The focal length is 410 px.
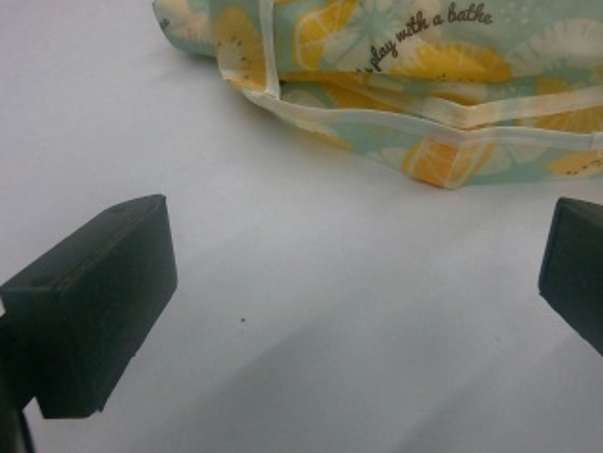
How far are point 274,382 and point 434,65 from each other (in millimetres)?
110

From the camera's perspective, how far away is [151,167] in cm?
17.1

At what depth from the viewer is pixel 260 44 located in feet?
0.531

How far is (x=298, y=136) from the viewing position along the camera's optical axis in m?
0.171

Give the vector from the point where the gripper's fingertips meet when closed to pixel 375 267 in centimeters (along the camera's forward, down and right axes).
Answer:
(2.1, 1.1, 0.7)

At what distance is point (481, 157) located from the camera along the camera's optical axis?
0.430 ft

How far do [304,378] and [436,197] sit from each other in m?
0.078

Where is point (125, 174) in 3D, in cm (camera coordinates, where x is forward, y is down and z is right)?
(17.0, -2.1, -7.1)

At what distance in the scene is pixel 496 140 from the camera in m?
0.125

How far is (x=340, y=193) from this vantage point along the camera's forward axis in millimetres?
151

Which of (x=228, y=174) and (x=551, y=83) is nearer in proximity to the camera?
(x=551, y=83)

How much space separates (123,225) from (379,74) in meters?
0.103

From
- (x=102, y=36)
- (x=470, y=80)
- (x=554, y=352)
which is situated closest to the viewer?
(x=554, y=352)

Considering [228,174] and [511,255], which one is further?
[228,174]

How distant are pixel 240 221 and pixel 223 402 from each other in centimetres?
6.1

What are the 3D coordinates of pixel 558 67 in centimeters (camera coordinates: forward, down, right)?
(12.3, -5.0, 8.1)

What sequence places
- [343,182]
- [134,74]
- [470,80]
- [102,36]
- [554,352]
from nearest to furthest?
[554,352], [470,80], [343,182], [134,74], [102,36]

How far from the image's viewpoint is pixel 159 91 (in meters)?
0.201

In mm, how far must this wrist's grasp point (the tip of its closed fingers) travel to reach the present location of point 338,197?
42

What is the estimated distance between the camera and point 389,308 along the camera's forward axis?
0.123 metres

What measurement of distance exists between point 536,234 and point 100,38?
24.5 centimetres

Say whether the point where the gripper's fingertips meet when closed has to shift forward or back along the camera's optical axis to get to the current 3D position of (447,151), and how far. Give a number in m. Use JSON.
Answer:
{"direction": "forward", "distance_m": 0.019}

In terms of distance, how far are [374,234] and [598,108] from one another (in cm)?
9.2

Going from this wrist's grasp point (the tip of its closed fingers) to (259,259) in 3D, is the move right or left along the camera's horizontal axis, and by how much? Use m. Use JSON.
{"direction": "left", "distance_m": 0.032}

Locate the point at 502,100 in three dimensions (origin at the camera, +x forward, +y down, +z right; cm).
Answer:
(13.3, -4.2, 6.7)

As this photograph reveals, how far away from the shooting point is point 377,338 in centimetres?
11.8
